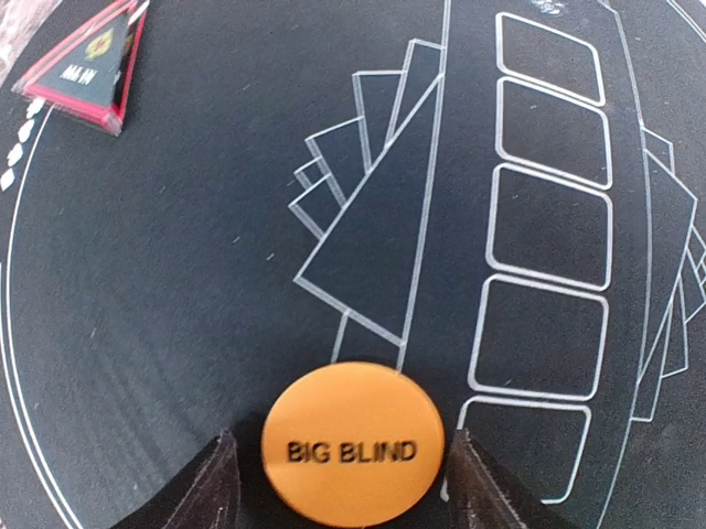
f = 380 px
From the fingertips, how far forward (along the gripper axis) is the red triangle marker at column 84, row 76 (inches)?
2.6 inches
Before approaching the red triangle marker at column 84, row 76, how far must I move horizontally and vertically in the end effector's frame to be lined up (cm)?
left by 9.9 centimetres, up by 10.5 centimetres
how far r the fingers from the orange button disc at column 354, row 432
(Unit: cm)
0.8 centimetres
